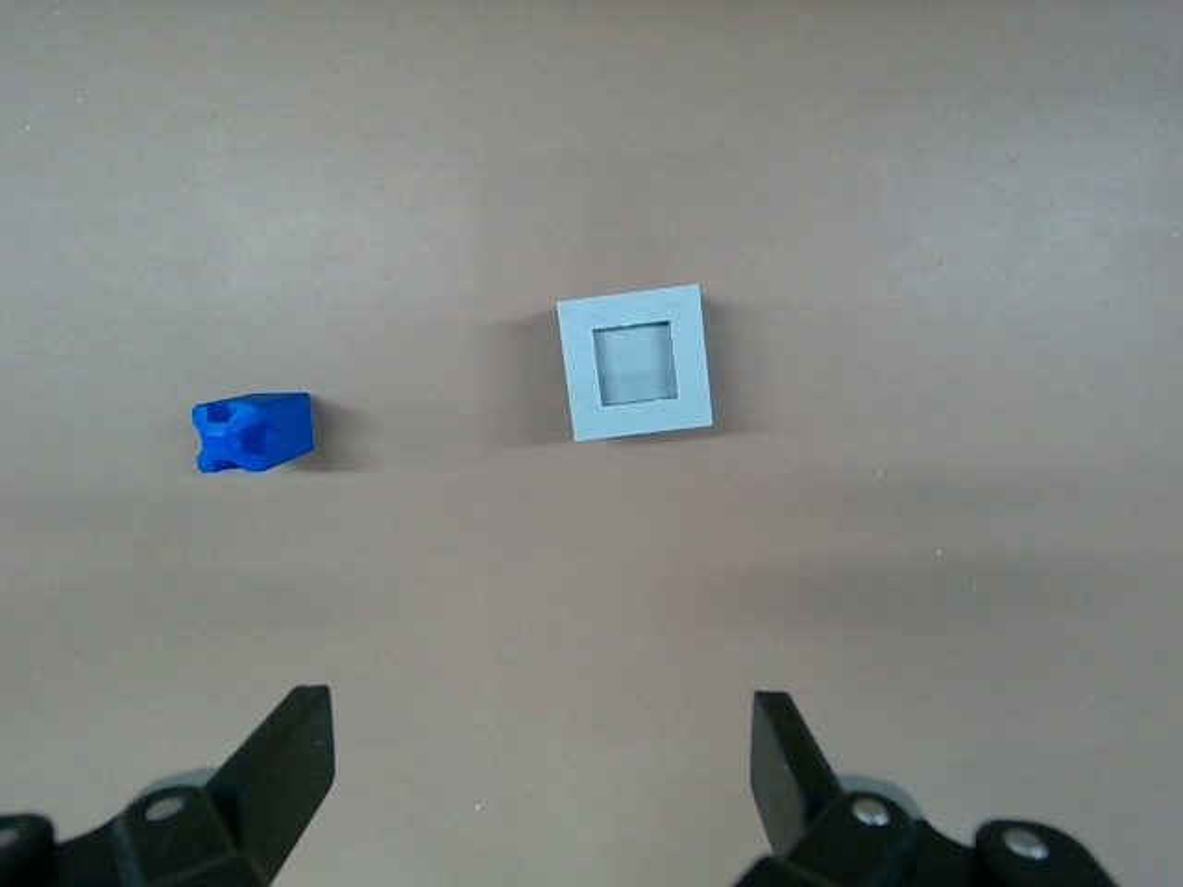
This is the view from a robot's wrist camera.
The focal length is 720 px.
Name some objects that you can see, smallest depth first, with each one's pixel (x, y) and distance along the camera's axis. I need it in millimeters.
blue plastic block: [636, 363], 460 mm
blue plastic block: [250, 431], 465 mm

